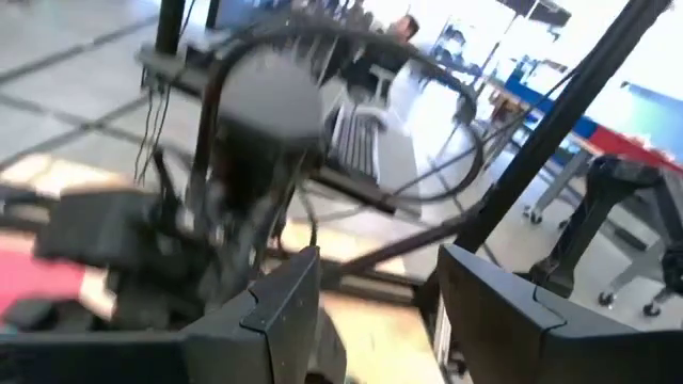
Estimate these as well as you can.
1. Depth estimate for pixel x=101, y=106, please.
approximately 2.329 meters
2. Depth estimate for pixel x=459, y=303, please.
approximately 0.090 meters
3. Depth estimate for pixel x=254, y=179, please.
approximately 0.195 meters
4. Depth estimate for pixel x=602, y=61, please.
approximately 0.440 meters
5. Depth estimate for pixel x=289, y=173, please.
approximately 0.205 meters
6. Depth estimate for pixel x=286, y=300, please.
approximately 0.070 meters
